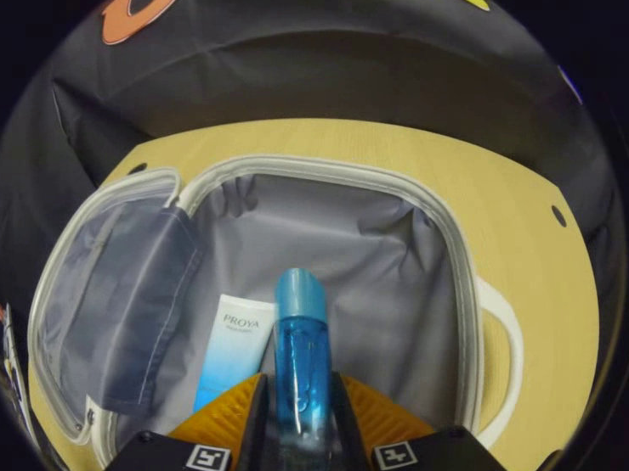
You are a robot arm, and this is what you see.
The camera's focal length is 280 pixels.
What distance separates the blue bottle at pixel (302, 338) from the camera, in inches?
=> The blue bottle at pixel (302, 338) sits about 5.2 inches away.
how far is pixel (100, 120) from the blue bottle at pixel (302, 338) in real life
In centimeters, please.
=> I get 57.6 centimeters.
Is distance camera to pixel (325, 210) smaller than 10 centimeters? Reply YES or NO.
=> NO
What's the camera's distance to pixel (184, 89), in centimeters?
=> Somewhere near 42.4 centimeters.
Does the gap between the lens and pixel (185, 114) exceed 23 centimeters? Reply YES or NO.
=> YES
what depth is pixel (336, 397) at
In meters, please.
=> Somewhere near 0.109 meters.
